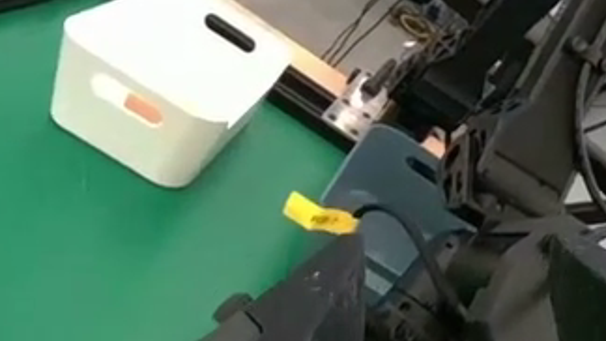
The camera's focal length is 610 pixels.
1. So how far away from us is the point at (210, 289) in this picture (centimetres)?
45.6
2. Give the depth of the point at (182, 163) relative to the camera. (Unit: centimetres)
49.9
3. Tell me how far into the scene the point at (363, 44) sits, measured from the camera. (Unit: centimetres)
333.4
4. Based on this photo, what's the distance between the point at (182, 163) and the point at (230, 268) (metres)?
0.092
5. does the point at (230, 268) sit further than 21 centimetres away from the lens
Yep.
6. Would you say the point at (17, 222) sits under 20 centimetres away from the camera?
Nope.
